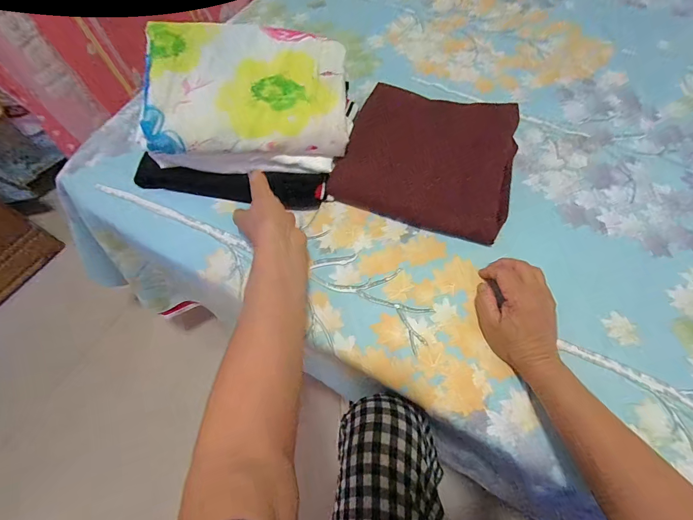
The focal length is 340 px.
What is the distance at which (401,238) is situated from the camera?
1.495ft

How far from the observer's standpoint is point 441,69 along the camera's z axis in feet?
1.995

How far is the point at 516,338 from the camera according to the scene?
371mm

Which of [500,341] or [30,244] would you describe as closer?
[500,341]

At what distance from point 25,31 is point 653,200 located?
1.309 metres

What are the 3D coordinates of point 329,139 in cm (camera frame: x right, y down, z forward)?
(-2.1, -15.7, 43.7)

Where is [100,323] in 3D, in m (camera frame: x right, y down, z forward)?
(-0.861, 0.223, 1.178)

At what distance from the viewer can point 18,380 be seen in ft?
3.318

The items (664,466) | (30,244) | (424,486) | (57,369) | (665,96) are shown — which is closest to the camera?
(664,466)

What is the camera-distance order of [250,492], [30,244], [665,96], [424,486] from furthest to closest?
[30,244] → [665,96] → [424,486] → [250,492]

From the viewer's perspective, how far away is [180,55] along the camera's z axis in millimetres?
419

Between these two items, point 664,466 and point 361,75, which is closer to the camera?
point 664,466

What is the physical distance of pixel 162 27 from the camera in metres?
0.419

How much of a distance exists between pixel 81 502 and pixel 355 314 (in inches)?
39.87

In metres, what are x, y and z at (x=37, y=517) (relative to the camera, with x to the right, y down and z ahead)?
(-0.686, 0.571, 0.746)

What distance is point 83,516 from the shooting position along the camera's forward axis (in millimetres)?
816

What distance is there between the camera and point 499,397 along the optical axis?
1.227 feet

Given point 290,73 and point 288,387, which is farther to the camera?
point 290,73

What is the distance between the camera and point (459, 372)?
38.4 centimetres

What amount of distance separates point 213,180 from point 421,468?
451 millimetres

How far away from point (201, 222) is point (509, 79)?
0.575m

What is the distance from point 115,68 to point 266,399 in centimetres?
113.3

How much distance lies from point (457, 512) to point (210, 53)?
37.59 inches
